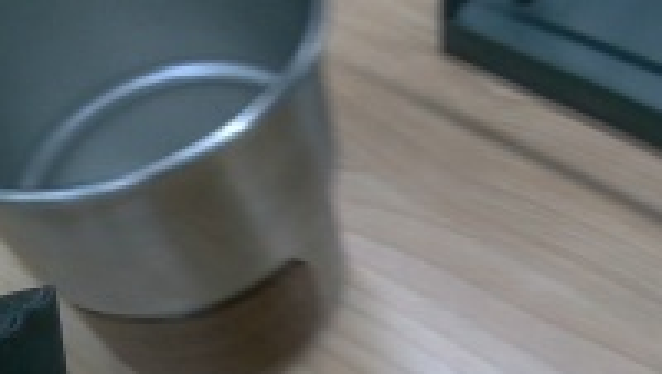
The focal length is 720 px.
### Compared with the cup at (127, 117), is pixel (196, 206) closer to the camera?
Yes

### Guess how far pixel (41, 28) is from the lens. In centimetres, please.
Estimated at 16 centimetres.

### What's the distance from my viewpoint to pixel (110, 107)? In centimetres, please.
I'd estimate 17 centimetres.

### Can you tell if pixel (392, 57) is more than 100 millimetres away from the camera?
Yes

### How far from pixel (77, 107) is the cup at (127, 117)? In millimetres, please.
Close to 11 millimetres.

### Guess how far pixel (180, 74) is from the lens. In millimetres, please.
Around 173 millimetres.

